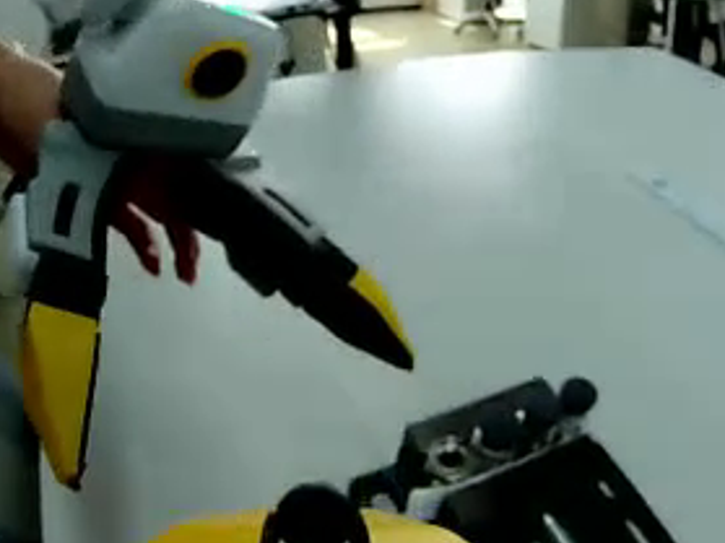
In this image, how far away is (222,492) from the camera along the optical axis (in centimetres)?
26.5

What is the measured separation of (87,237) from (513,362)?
27.0 centimetres

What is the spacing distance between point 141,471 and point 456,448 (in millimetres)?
169

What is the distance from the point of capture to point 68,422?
125mm

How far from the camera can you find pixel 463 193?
0.517 meters

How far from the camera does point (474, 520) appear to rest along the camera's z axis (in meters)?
0.210

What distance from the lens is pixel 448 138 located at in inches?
24.29

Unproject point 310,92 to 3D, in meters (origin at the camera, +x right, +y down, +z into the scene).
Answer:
(-0.071, -0.256, 0.756)

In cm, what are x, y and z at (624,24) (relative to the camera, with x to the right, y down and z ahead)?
(220.4, -197.4, 383.5)

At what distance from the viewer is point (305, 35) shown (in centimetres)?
118.4

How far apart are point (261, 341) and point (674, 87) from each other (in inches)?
35.11

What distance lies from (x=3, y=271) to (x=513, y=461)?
2055mm

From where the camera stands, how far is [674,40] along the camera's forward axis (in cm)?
336.3

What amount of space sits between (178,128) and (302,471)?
0.185 meters

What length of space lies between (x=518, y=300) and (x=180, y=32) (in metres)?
0.302

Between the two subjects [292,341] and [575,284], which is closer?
[292,341]

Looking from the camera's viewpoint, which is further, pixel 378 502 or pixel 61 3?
pixel 61 3

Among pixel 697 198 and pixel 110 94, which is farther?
pixel 697 198

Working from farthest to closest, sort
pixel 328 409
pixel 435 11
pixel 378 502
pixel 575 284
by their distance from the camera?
pixel 435 11, pixel 575 284, pixel 328 409, pixel 378 502

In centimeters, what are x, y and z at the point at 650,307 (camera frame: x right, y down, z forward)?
(22.4, 2.9, 38.5)

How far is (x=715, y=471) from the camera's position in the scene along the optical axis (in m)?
0.266

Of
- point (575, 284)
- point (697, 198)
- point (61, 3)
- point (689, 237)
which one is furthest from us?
point (61, 3)

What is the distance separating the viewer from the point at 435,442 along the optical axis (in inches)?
9.59
